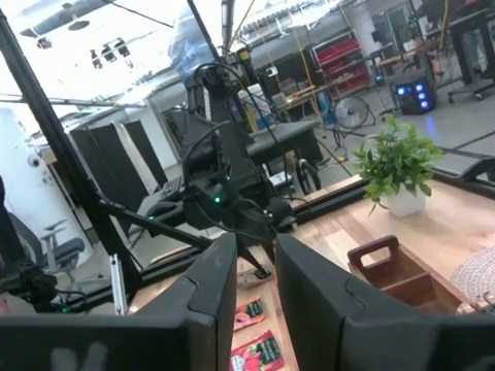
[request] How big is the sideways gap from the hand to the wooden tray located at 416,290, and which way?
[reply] The lateral offset of the wooden tray located at 416,290 from the gripper fingertips is 21.4 centimetres right.
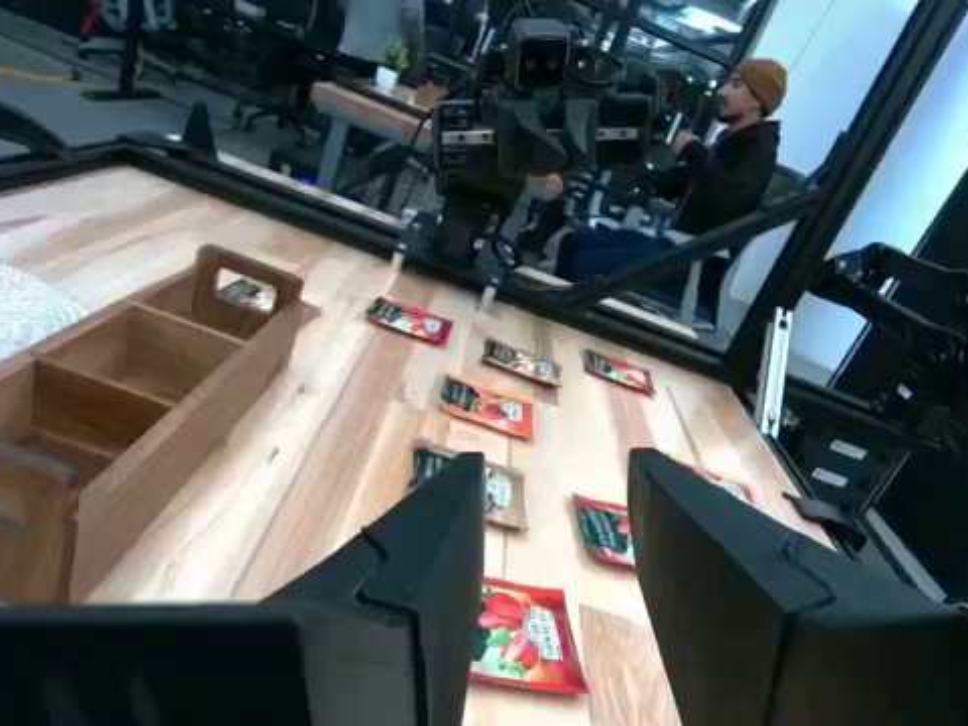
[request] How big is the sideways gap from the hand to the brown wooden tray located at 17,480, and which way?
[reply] The lateral offset of the brown wooden tray located at 17,480 from the gripper fingertips is 17.1 centimetres left.
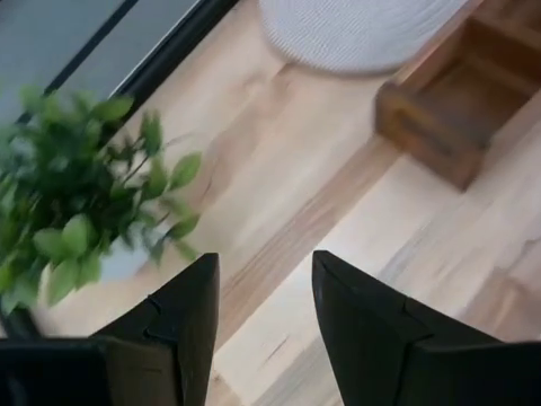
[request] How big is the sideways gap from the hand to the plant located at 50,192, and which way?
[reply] The lateral offset of the plant located at 50,192 from the gripper fingertips is 12.1 centimetres left.
